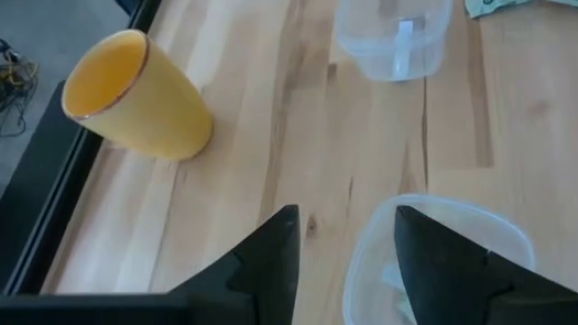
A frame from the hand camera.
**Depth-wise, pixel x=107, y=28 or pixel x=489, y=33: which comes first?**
Pretty sure it's pixel x=489, y=33.

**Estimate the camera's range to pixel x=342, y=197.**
26.6 centimeters or so.

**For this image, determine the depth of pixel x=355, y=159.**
It's roughly 27.5 centimeters from the lens.

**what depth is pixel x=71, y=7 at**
298.5 centimeters, roughly.

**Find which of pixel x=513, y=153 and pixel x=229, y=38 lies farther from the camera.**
I'd go with pixel x=229, y=38.

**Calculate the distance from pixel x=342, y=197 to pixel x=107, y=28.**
Around 286.0 centimeters.

